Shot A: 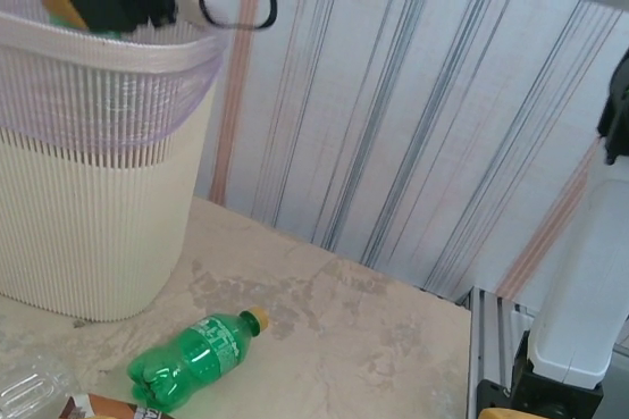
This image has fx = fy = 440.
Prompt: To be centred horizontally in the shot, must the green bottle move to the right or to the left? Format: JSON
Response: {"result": "right"}

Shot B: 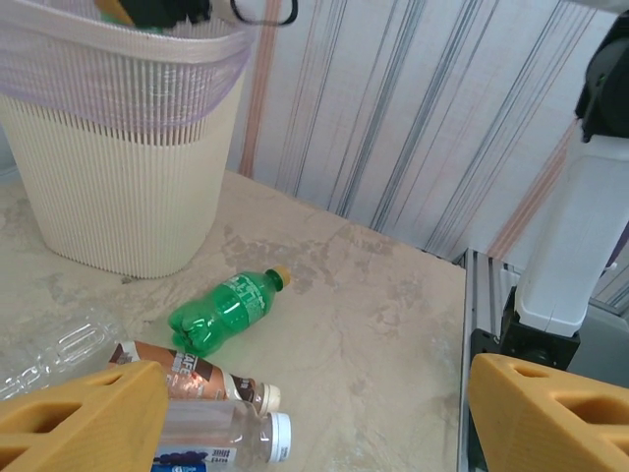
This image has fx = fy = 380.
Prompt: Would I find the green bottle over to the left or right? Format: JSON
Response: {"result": "left"}

